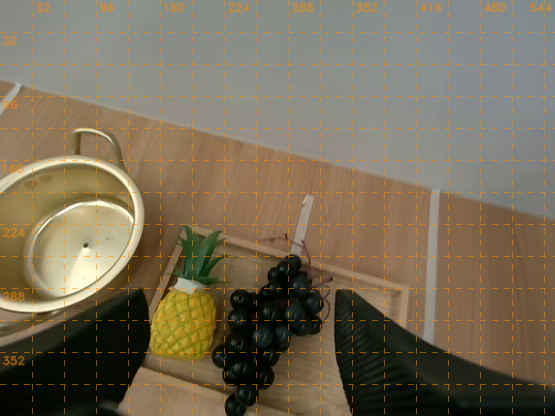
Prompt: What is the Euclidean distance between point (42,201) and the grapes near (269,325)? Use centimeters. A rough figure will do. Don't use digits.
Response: Twenty-eight centimetres.

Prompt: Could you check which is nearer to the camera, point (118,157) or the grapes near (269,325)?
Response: The grapes near (269,325).

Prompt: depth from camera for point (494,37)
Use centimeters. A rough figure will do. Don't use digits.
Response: Twenty-six centimetres.

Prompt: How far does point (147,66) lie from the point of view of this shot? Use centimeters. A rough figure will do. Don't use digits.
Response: Thirty-nine centimetres.

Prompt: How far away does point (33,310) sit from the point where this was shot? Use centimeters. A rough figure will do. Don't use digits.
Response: Twenty-eight centimetres.

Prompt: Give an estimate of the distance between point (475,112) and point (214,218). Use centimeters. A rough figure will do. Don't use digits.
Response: Thirty-one centimetres.

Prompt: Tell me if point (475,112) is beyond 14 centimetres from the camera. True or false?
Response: True.

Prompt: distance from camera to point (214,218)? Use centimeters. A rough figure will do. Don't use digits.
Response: Forty-one centimetres.

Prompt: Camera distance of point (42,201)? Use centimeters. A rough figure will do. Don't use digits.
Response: Thirty-seven centimetres.

